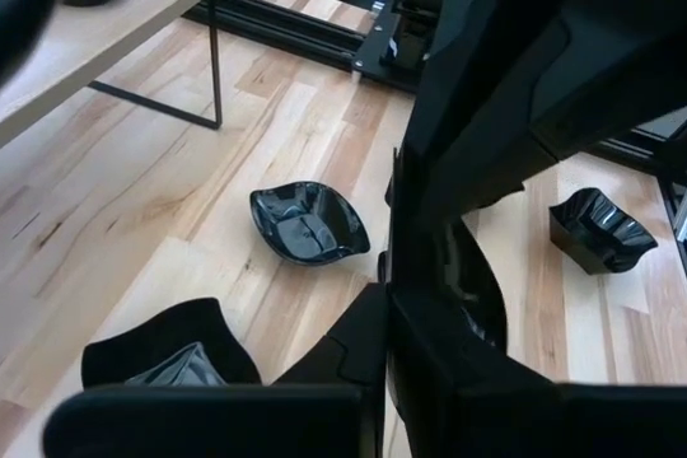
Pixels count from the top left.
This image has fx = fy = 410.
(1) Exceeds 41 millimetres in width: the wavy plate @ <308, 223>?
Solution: Yes
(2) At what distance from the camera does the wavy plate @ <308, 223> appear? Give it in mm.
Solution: Roughly 364 millimetres
